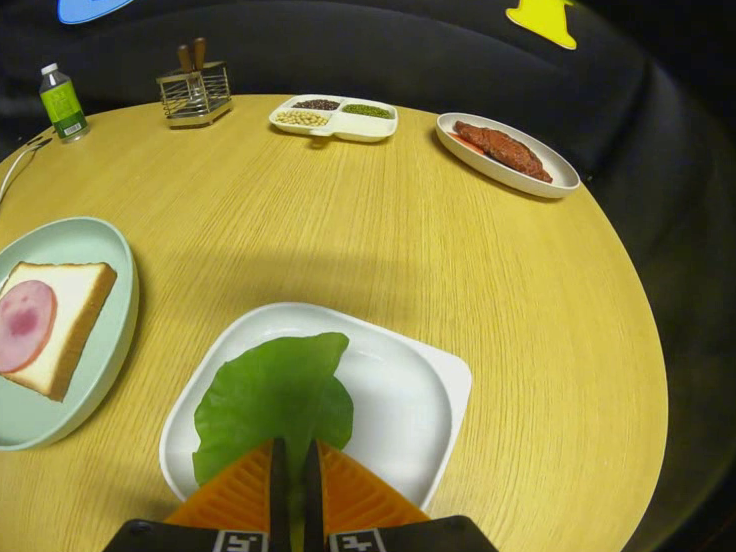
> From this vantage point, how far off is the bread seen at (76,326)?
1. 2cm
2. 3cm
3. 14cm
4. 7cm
3.
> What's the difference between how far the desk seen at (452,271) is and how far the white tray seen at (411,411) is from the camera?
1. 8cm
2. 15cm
1.
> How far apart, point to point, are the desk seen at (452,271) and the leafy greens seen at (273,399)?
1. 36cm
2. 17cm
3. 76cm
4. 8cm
2.
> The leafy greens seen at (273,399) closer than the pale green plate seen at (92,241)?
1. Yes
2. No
1.
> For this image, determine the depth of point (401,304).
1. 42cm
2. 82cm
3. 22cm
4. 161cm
3.
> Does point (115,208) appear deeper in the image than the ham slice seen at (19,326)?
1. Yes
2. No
1.
